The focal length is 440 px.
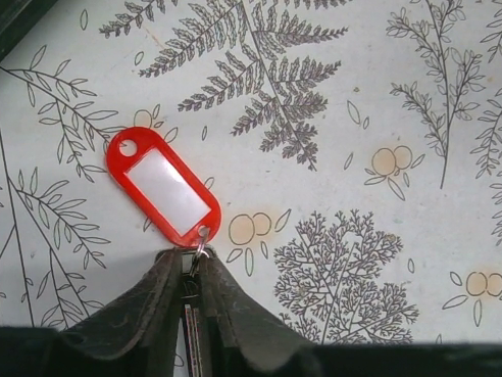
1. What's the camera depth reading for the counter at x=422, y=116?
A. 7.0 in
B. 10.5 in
A
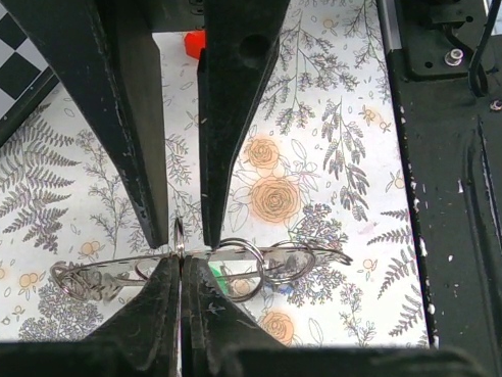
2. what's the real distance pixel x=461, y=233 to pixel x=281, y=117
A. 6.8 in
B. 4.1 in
A
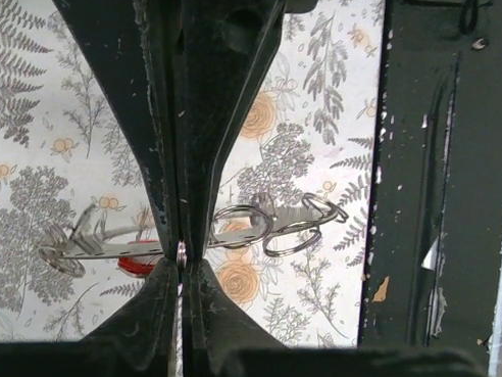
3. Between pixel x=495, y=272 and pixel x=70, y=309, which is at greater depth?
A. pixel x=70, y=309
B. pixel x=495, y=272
B
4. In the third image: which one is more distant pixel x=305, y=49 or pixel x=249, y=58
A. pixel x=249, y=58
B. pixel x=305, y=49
B
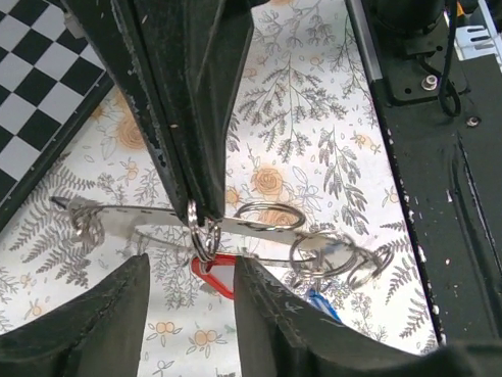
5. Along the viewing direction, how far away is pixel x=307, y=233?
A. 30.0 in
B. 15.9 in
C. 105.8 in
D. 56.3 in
B
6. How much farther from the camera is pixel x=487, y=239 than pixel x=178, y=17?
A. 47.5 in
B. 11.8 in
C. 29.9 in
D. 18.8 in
B
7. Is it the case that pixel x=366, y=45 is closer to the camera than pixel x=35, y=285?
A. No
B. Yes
A
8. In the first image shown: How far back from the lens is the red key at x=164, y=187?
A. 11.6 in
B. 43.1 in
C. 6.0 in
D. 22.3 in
C
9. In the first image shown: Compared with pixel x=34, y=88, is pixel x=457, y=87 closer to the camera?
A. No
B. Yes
A
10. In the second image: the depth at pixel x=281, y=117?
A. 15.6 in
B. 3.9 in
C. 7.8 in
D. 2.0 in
A
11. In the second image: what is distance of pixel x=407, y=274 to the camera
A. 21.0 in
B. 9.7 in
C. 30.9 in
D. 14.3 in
D
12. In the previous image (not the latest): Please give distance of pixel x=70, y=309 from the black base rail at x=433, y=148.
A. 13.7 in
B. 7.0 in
A
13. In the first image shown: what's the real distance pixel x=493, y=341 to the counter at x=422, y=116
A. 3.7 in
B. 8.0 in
A
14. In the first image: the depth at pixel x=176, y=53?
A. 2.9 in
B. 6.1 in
B
